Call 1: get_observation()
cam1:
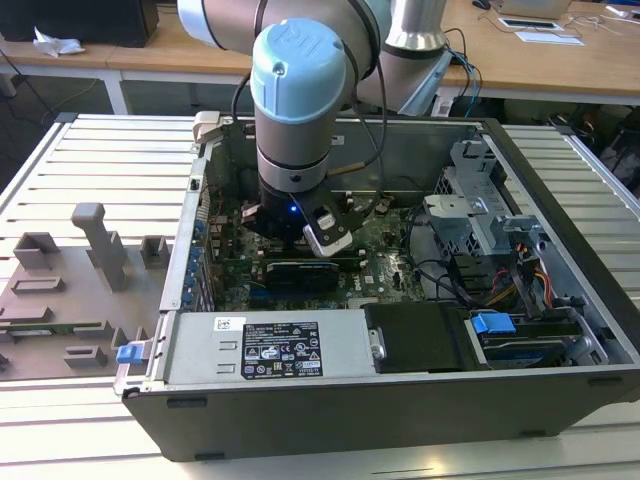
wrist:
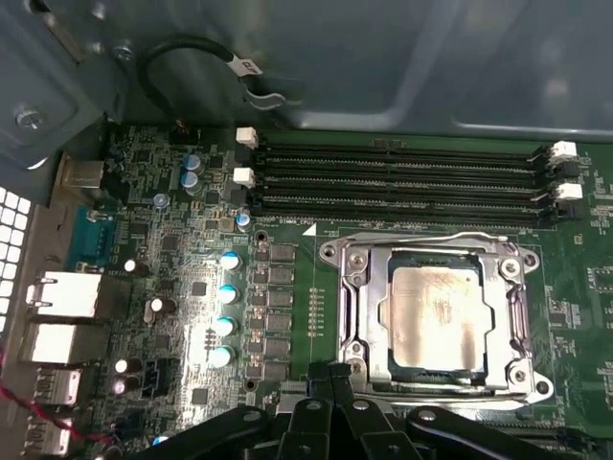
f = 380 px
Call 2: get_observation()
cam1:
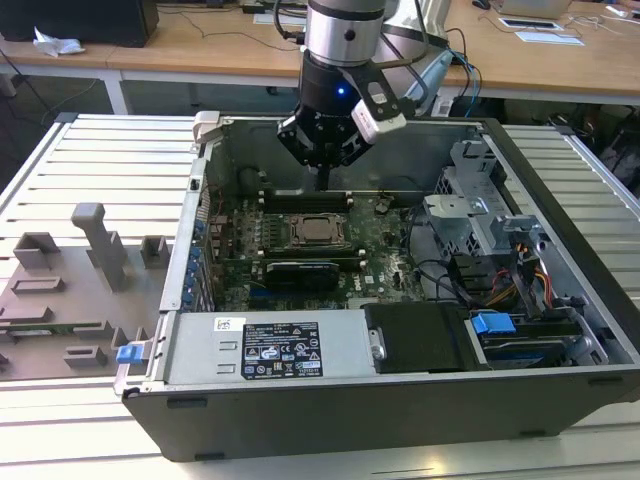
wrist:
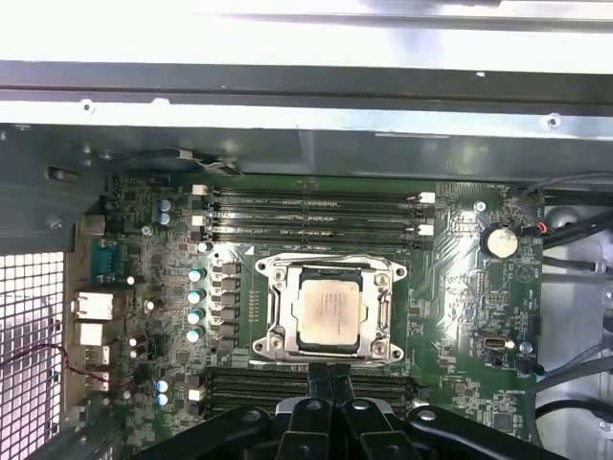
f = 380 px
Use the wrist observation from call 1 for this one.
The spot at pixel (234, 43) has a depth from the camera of 14.4 cm.
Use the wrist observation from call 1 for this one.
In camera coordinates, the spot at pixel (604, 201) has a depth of 18.5 cm.
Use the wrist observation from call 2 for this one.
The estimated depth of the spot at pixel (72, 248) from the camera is 23.7 cm.
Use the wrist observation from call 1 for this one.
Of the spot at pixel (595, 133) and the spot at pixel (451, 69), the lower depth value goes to the spot at pixel (451, 69).
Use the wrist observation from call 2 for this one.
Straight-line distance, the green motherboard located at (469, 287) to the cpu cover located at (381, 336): 6.9 cm.
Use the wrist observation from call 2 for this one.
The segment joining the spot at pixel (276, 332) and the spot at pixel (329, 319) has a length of 3.8 cm.
